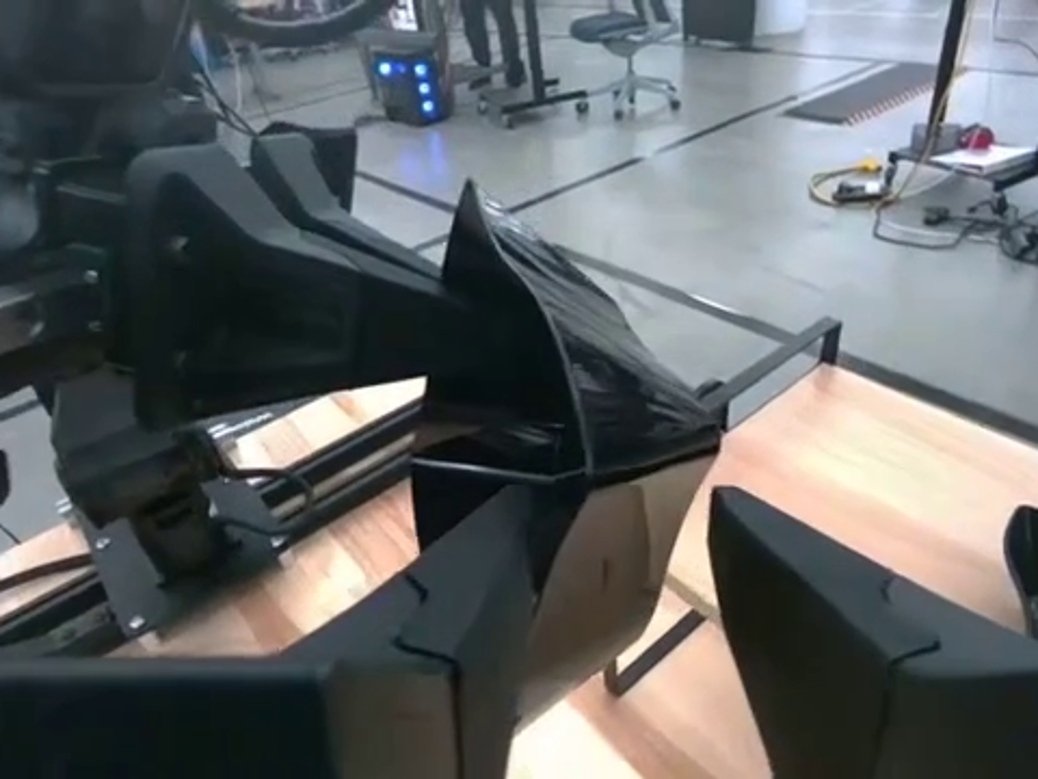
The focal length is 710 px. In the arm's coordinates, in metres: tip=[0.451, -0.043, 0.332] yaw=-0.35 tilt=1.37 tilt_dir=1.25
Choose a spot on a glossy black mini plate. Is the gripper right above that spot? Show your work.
Glossy black mini plate: at (567, 371)
Going straight down, the gripper lands at: (632, 567)
Gap right in the picture: about -0.007 m
Gap up in the picture: about 0.018 m
Picture right, in the arm's axes = (cos(yaw), sin(yaw)) = (cos(-0.35), sin(-0.35)) = (0.939, -0.343)
Picture up, in the arm's axes = (-sin(yaw), cos(yaw)) = (0.343, 0.939)
Move = gap right * picture right + gap up * picture up = -0.007 * (0.939, -0.343) + 0.018 * (0.343, 0.939) = (0.000, 0.019) m
Target = tip + move = (0.451, -0.043) + (0.000, 0.019) = (0.451, -0.024) m
Length of the move = sqrt(0.000^2 + 0.019^2) = 0.019 m
Lined up (within 0.02 m)? 0.019 < 0.02, so yes
